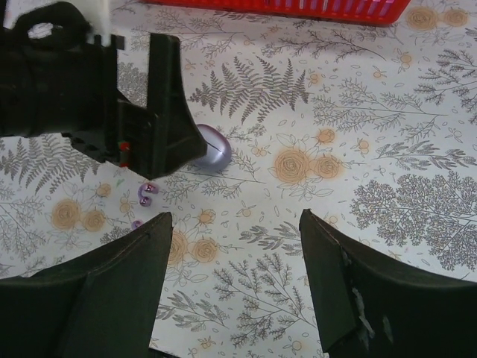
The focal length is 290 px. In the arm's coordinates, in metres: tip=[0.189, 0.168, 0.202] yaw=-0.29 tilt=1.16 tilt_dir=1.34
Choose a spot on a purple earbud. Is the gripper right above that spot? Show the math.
Purple earbud: pixel (151, 188)
Spot straight below the gripper: (261, 246)
Offset right in the picture ≈ -0.130 m
Offset up in the picture ≈ 0.068 m
Picture right, in the arm's axes = (cos(yaw), sin(yaw)) = (cos(-0.29), sin(-0.29)) = (0.958, -0.286)
Picture up, in the arm's axes = (-sin(yaw), cos(yaw)) = (0.286, 0.958)
Move = offset right * picture right + offset up * picture up = -0.130 * (0.958, -0.286) + 0.068 * (0.286, 0.958) = (-0.105, 0.102) m
Goal = tip + move = (0.189, 0.168) + (-0.105, 0.102) = (0.084, 0.270) m
Distance to move = sqrt((-0.105)^2 + 0.102^2) = 0.146 m
Lined up (within 0.02 m)? 0.146 >= 0.02, so no
